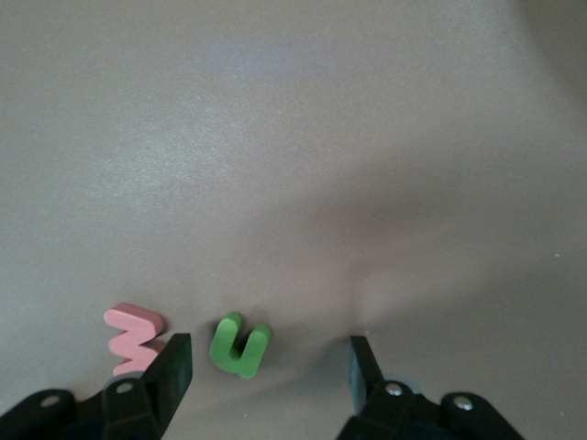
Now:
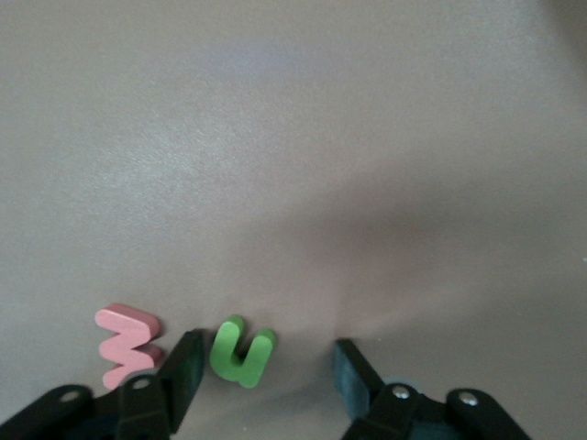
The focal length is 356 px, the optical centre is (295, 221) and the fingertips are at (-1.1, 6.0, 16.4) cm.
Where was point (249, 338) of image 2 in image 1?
[246, 333]
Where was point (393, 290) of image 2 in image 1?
[384, 284]
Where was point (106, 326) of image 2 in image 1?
[114, 325]
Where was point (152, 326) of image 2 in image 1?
[157, 324]
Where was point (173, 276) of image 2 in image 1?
[175, 277]
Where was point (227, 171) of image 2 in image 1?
[221, 179]
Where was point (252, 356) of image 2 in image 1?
[249, 349]
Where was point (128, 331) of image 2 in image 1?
[135, 329]
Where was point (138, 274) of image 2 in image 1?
[142, 276]
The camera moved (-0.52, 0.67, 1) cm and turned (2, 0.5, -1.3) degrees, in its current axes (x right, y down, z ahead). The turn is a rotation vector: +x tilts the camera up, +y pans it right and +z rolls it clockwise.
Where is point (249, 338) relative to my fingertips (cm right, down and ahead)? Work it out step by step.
Same point in image 1: (246, 333)
Lens distortion: small
With the camera's turn undone = (246, 333) rotated by (-2, -0.5, 1.3) degrees = (240, 346)
Parallax in x = 240 − 249 = -9 px, too small to triangulate
Depth ≈ 15.3 cm
Right of the camera = (x − centre x) × depth / focal length = (249 − 295) × 15.3 / 356 = -2.0 cm
Down from the camera = (y − centre y) × depth / focal length = (338 − 221) × 15.3 / 356 = 5.0 cm
Offset = (right, down, depth) − fingertips = (-2.0, 5.0, 15.3) − (-1.1, 6.0, 16.4) = (-0.9, -1.0, -1.1) cm
Between the fingers? maybe
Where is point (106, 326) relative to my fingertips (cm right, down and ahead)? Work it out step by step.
Same point in image 1: (114, 325)
Lens distortion: small
With the camera's turn undone = (114, 325) rotated by (-2, -0.5, 1.3) degrees = (106, 335)
Parallax in y = 335 − 326 = 9 px, too small to triangulate
Depth ≈ 15.0 cm
Right of the camera = (x − centre x) × depth / focal length = (106 − 295) × 15.0 / 356 = -8.0 cm
Down from the camera = (y − centre y) × depth / focal length = (326 − 221) × 15.0 / 356 = 4.4 cm
Offset = (right, down, depth) − fingertips = (-8.0, 4.4, 15.0) − (-1.1, 6.0, 16.4) = (-6.9, -1.6, -1.4) cm
Between the fingers? no
